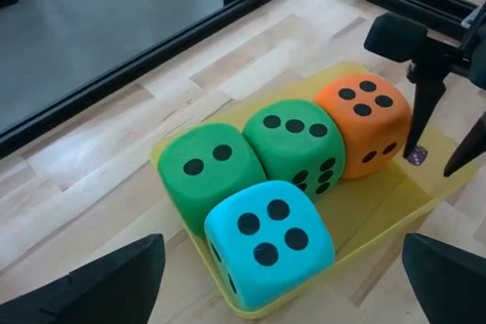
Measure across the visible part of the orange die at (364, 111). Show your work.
Physical size ~ 9.8 cm
Edges: (351, 76), (384, 164)
Size in the image = sqrt((384 - 351)**2 + (164 - 76)**2) = 94 px
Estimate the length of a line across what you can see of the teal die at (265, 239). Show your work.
Physical size ~ 8.0 cm
Edges: (240, 192), (292, 288)
Size in the image = sqrt((292 - 240)**2 + (288 - 192)**2) = 109 px
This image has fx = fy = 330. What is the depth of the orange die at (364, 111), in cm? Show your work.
Distance = focal length * physical size / size in the image = 330 * 9.8 / 94 = 34.4 cm
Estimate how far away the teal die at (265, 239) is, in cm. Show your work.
Distance = focal length * physical size / size in the image = 330 * 8.0 / 109 = 24.2 cm
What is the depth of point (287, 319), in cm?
29.1
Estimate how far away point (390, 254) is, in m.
0.321
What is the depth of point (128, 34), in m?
2.064
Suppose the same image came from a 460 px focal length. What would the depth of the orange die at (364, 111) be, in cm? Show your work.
Distance = focal length * physical size / size in the image = 460 * 9.8 / 94 = 48.0 cm
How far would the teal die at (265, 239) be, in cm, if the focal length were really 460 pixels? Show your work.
Distance = focal length * physical size / size in the image = 460 * 8.0 / 109 = 33.8 cm
